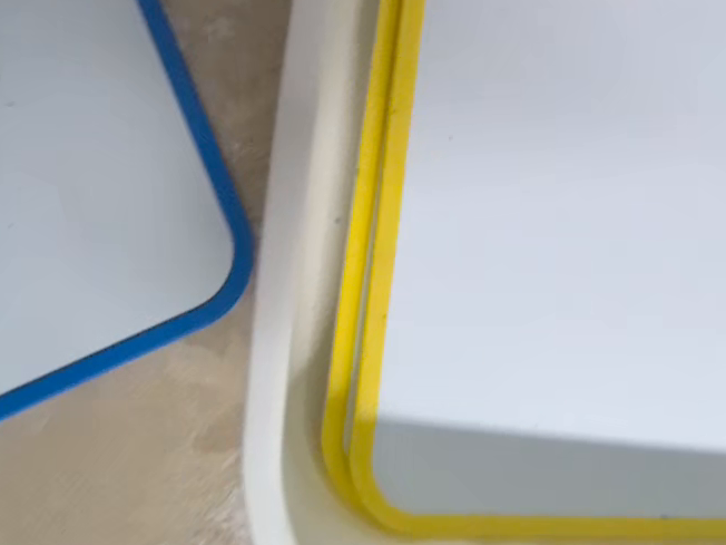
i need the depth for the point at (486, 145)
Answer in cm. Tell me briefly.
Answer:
22.7 centimeters.
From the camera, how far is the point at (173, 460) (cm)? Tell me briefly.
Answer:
Looks like 22.4 centimeters.
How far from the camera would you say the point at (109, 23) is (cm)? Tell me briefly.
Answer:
I'd say 21.5 centimeters.
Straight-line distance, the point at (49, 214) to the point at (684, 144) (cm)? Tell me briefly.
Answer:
Best guess: 19.2 centimeters.
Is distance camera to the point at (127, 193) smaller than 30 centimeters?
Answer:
Yes.
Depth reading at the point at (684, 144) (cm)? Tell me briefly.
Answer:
23.7 centimeters.
